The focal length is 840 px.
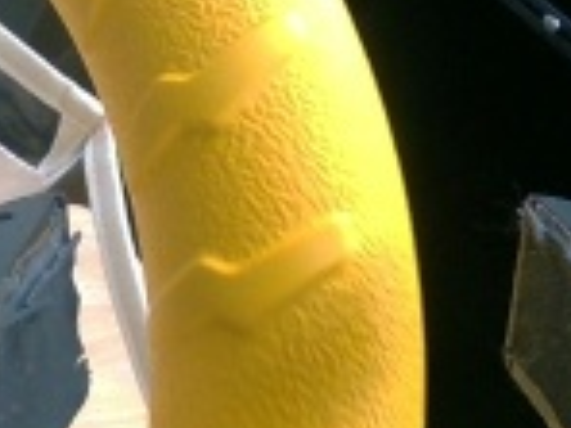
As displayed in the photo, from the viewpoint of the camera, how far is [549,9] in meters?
1.25

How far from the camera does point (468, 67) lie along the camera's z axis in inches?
52.01

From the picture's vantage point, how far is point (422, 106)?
135.4 cm

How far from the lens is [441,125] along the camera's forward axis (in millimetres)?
1328

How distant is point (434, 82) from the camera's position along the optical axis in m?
1.35
